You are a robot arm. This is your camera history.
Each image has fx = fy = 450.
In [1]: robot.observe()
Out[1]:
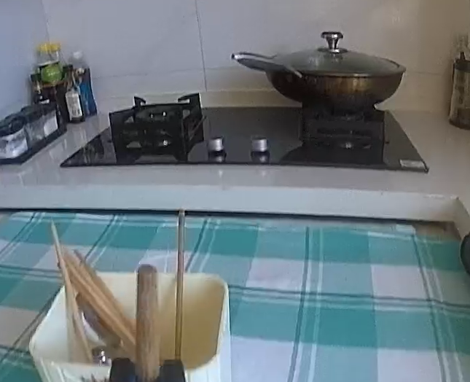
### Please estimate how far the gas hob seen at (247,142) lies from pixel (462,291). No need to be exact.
around 546mm

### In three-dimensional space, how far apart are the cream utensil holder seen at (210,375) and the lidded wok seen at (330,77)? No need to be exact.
around 673mm

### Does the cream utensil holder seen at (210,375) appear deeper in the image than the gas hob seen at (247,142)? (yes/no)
no

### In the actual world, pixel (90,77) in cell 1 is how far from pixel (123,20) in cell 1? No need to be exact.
around 214mm

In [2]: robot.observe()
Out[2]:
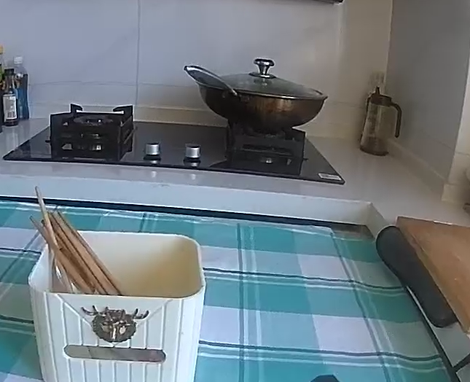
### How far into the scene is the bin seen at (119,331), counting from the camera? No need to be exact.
around 379mm

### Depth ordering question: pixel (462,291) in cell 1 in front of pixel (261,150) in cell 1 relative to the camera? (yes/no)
yes

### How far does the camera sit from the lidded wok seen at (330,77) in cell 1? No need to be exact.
around 850mm

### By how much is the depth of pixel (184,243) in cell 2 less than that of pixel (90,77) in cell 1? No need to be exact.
844mm

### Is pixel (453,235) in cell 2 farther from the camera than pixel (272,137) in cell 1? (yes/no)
no

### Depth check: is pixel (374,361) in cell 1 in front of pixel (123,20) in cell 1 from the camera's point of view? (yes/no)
yes

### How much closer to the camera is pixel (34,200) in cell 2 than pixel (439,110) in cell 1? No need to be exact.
375mm

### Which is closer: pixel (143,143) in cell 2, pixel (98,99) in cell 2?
pixel (143,143) in cell 2

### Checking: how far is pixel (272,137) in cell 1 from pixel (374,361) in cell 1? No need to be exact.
around 623mm

